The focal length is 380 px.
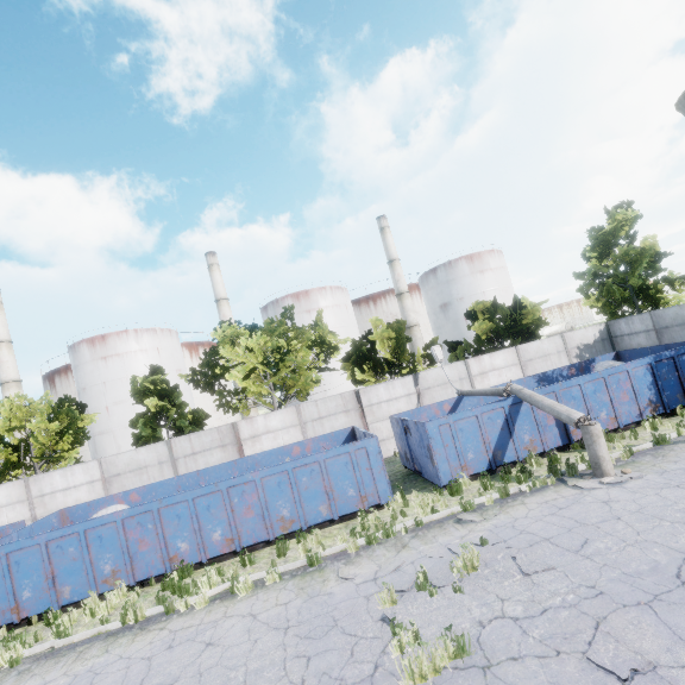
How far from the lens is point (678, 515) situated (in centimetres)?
728

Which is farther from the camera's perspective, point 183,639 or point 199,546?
point 199,546

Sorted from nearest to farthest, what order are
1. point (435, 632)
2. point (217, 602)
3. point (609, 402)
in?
point (435, 632), point (217, 602), point (609, 402)

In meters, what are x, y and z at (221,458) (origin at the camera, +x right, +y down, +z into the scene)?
(-5.69, 5.51, 17.75)

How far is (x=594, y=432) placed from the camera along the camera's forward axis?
997cm

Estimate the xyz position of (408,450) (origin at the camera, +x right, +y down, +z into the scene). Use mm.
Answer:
(2567, 4226, 14636)

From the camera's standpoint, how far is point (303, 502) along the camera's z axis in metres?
11.4

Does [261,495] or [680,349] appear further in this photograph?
[680,349]

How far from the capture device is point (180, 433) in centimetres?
2213

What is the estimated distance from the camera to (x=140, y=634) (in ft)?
26.6

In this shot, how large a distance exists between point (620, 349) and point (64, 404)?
31306mm

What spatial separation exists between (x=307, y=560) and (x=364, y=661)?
3.77 m

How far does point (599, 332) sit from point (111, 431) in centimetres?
4896

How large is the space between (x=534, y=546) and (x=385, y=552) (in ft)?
10.9

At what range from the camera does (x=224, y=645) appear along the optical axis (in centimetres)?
694

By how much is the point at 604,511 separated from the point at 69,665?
38.7ft

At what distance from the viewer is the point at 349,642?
241 inches

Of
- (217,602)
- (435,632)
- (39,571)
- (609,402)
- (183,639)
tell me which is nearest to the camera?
(435,632)

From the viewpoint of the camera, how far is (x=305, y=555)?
992cm

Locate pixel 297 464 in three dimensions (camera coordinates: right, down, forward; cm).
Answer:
(-137, 376, 1152)

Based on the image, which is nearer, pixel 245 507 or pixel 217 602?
pixel 217 602

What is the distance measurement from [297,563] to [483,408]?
7386 mm

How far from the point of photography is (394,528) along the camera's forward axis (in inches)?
391
